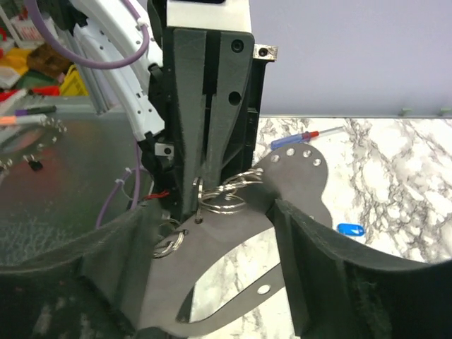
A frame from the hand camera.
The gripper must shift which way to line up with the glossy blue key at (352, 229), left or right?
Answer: Right
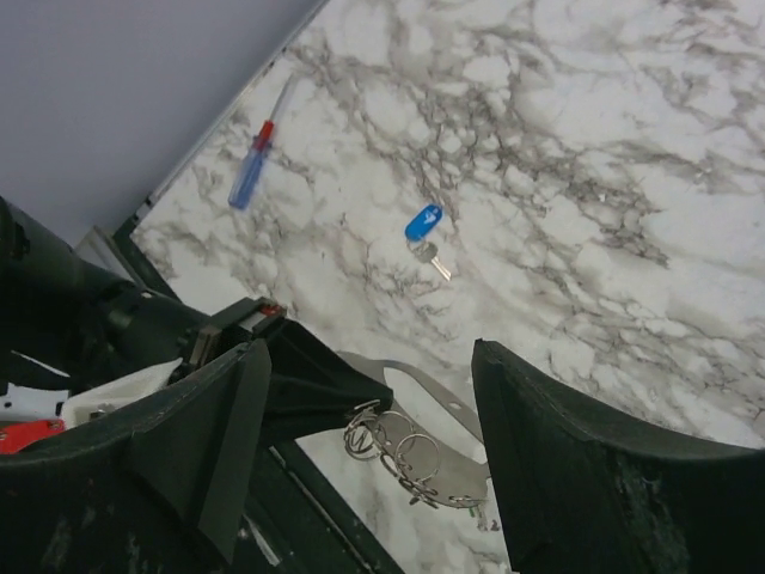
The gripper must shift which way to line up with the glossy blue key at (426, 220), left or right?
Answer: Right
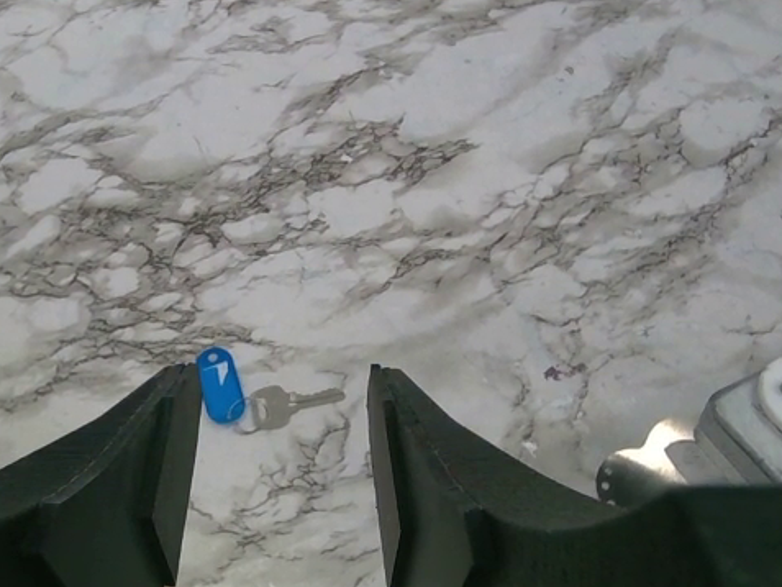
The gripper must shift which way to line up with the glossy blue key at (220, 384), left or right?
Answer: Left
